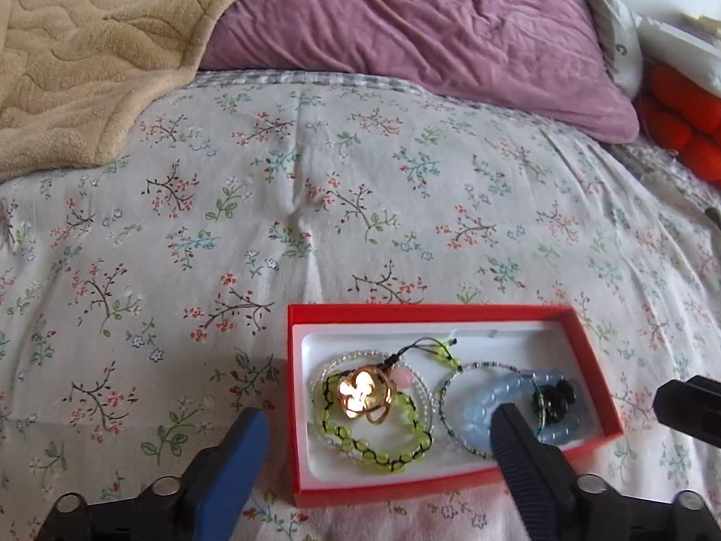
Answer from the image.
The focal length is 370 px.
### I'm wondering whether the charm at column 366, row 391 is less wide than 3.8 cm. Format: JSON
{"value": true}

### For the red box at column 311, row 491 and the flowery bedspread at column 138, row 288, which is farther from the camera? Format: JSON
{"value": "flowery bedspread"}

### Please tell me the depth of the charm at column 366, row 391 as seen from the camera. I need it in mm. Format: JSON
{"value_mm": 177}

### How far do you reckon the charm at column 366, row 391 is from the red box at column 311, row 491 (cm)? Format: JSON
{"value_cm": 5.9}

